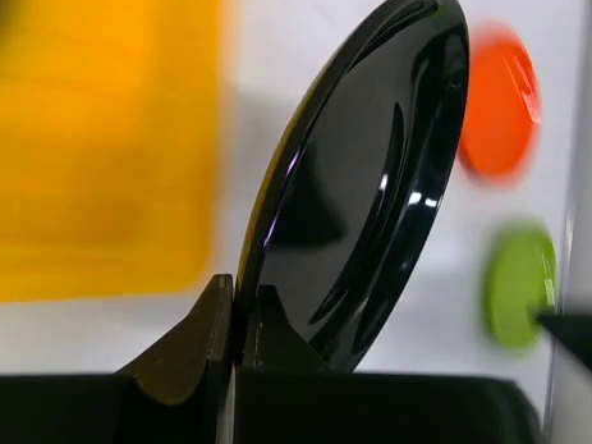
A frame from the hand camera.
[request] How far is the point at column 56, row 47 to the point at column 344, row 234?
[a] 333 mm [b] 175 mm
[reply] b
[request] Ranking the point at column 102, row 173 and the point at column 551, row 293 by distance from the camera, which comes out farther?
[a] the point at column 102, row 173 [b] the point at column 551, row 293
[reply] b
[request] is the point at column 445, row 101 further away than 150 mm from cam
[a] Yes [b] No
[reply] a
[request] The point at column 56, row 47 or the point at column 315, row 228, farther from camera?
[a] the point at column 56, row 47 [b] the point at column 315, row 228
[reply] a
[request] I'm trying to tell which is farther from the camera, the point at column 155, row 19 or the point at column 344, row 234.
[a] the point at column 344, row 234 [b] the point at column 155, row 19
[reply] b
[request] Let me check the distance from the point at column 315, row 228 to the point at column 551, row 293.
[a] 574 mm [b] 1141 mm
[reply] a
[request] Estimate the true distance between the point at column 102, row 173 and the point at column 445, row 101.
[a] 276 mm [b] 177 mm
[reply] b
